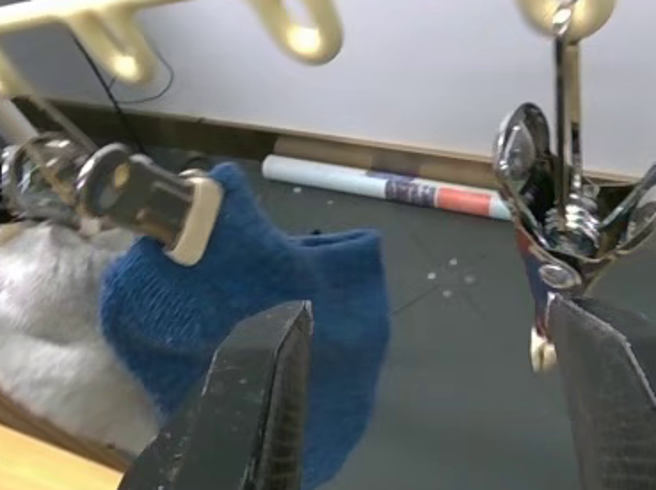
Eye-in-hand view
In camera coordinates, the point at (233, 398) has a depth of 7.3 centimetres.
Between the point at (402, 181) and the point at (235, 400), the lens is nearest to the point at (235, 400).
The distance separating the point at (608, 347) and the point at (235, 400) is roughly 4.4 centimetres.
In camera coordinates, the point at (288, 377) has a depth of 8.2 centimetres.
